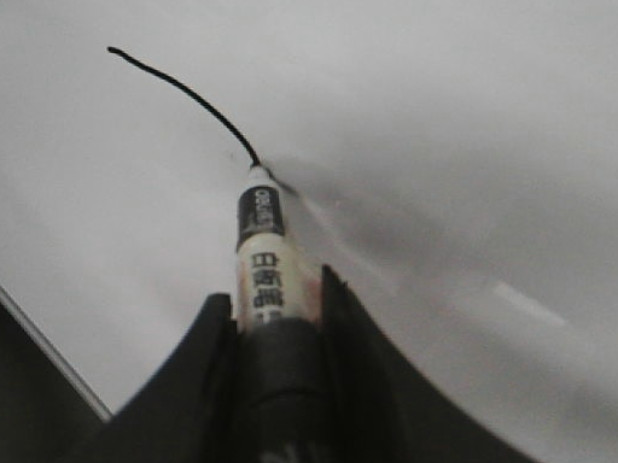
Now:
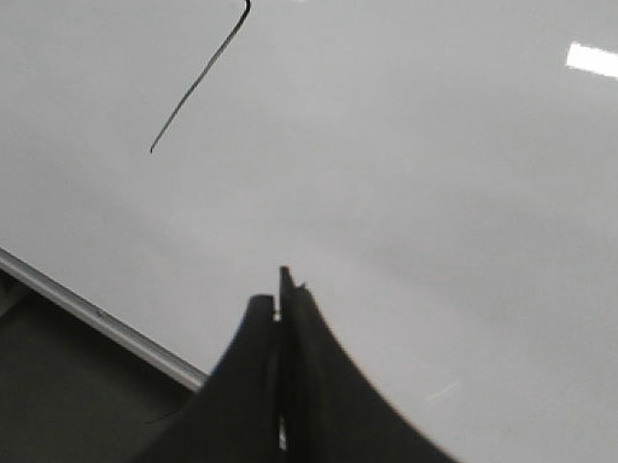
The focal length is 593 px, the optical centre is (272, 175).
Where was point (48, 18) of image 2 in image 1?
out of view
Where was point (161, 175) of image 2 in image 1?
[147, 317]
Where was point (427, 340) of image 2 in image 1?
out of view
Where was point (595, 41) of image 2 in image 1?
out of view
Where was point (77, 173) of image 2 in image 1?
[53, 260]
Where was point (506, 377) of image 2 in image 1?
out of view
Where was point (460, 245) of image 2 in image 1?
out of view
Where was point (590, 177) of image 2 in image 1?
out of view
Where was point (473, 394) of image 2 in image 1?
out of view
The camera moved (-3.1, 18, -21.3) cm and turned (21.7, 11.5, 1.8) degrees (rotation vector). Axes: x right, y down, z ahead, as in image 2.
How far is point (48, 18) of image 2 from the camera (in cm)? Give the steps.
Same point in image 1: out of view, so can't triangulate
Estimated depth ≈ 48.8 cm
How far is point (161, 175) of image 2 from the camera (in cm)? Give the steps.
Same point in image 1: (147, 317)
Lens distortion: small
Without the rotation = (147, 317) rotated by (-21.7, -11.5, -1.8) degrees = (-16, 624)
Parallax in y = 624 - 175 = 449 px
Pixels from centre = 624 - 175 = 449 px
Depth = (focal length × move down - pixels from centre × move ahead) / parallax = (593 × 18 - 449 × (-21.3)) / 449 = (10674 - (-9563.7)) / 449 = 20237.7 / 449 = 45.1 cm
